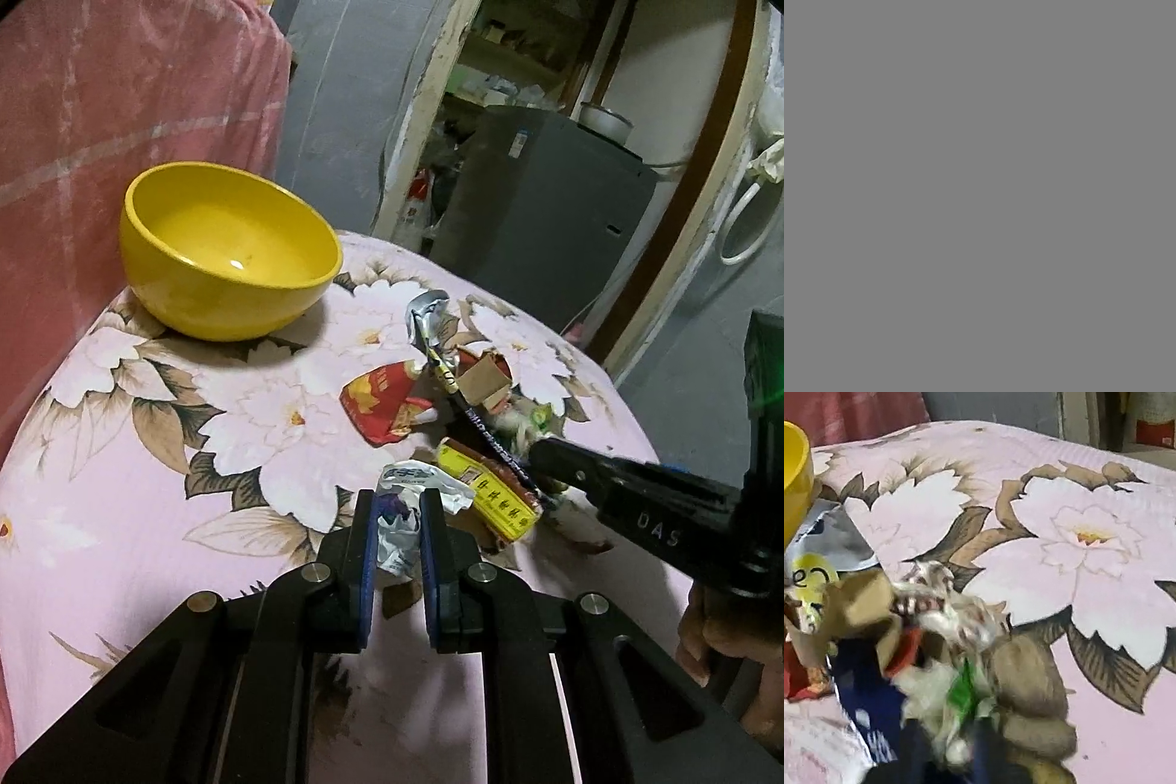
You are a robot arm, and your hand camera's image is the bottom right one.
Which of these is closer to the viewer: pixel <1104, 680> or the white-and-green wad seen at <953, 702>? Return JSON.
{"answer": "white-and-green wad seen at <953, 702>"}
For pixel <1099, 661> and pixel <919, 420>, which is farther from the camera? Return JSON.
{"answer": "pixel <919, 420>"}
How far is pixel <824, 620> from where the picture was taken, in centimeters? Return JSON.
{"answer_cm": 12.5}
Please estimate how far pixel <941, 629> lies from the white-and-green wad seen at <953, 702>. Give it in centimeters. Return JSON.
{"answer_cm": 2.9}
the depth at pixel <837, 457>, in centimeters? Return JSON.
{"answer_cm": 29.9}
